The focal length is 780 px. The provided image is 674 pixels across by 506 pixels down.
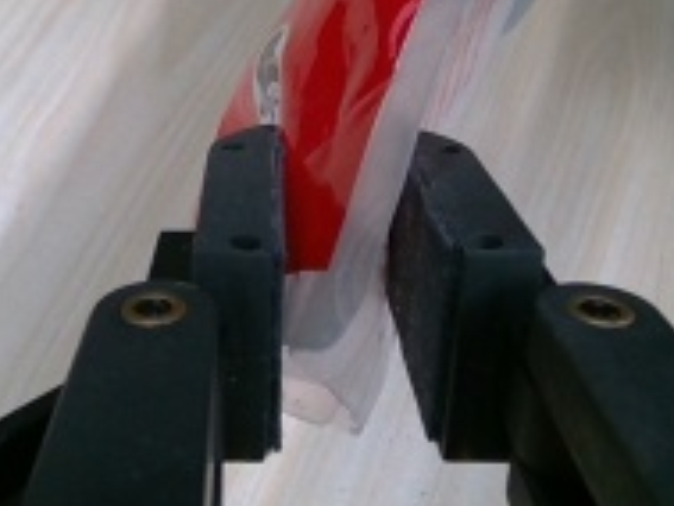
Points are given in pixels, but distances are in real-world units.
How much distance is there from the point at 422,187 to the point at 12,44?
25.9 centimetres

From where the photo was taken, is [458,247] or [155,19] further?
[155,19]

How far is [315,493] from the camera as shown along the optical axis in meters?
0.272

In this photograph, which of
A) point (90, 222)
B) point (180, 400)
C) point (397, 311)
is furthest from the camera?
point (90, 222)

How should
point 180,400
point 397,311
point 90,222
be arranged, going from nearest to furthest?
point 180,400, point 397,311, point 90,222

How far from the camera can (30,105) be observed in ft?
0.958

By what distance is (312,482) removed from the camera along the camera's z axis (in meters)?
0.273

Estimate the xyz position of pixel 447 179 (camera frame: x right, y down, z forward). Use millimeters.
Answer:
(14, -9, 98)

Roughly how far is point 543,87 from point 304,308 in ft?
0.959

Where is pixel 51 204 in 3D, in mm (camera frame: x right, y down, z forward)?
(-106, -18, 281)

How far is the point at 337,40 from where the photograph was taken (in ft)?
0.333

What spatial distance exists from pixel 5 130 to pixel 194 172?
7.4 cm

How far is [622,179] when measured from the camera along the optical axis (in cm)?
35.6

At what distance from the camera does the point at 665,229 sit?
35.2 centimetres

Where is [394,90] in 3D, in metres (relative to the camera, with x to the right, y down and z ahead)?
(0.007, -0.020, 0.096)

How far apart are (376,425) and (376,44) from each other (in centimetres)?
20.9

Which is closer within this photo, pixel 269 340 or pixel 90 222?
pixel 269 340

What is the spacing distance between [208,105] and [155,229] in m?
0.059

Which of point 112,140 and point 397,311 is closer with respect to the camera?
point 397,311

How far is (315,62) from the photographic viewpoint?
105 mm

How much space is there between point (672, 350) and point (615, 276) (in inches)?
10.96

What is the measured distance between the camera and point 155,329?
72 millimetres

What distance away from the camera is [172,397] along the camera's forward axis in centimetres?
6.4
